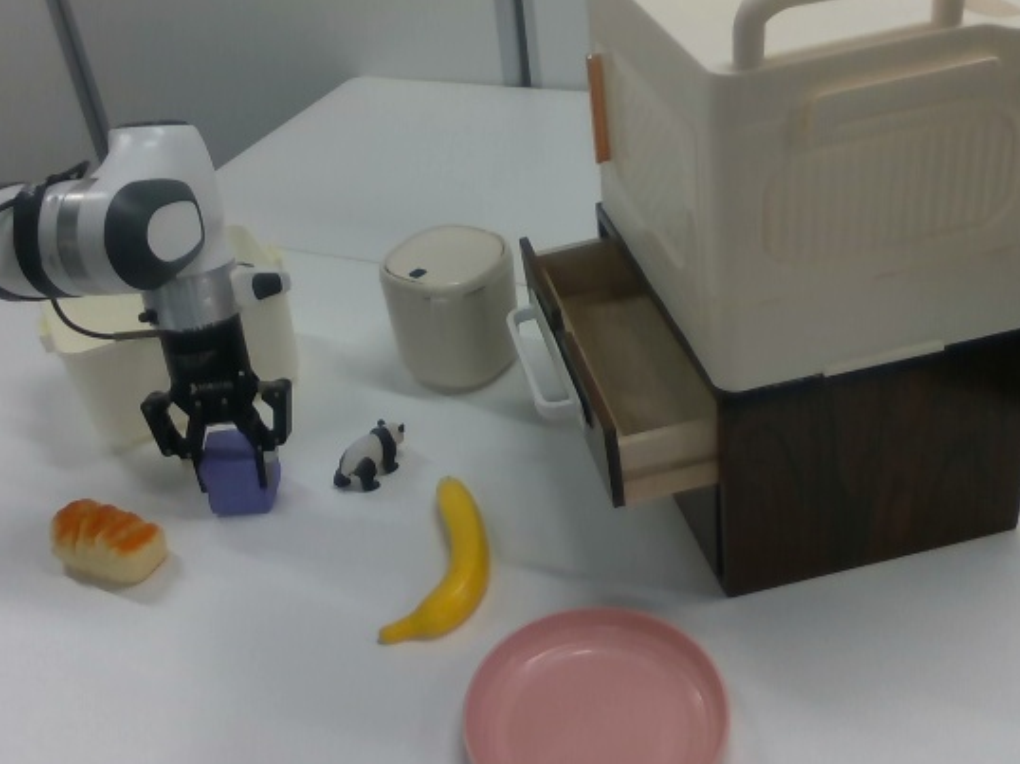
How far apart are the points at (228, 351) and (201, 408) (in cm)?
6.6
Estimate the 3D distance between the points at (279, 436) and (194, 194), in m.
0.24
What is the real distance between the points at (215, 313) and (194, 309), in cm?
1.9
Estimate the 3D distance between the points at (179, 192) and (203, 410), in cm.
22.8
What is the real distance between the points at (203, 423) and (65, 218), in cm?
25.8
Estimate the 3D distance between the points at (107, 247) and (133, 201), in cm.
4.2
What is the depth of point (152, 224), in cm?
91.6
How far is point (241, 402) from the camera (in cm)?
107.6
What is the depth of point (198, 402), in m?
1.07
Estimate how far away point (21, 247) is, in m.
0.92
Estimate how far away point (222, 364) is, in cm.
104.5
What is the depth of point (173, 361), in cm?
104.2
